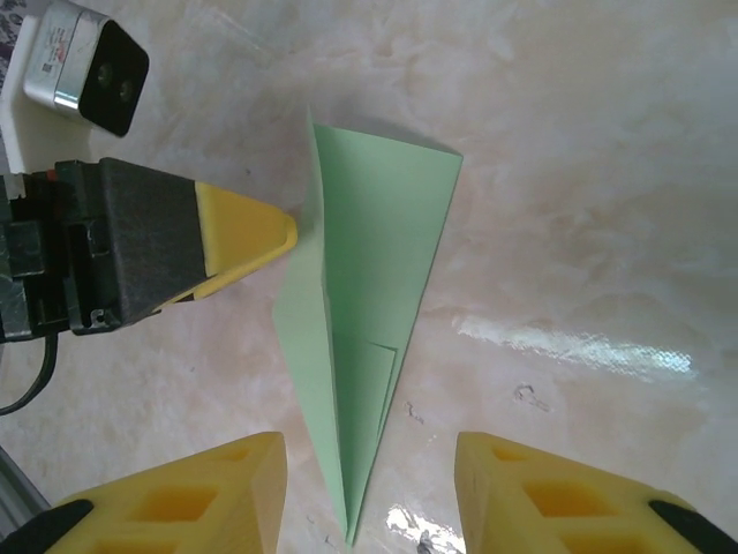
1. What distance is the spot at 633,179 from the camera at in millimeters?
The camera is 160 mm from the spot at 633,179.
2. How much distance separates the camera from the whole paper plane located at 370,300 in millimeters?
Approximately 222 mm.
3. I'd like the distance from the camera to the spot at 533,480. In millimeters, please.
It's 69 mm away.
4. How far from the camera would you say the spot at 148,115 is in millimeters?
Roughly 389 mm from the viewpoint.
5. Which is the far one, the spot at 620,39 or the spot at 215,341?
The spot at 215,341 is the more distant one.
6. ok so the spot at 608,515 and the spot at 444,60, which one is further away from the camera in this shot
I think the spot at 444,60.
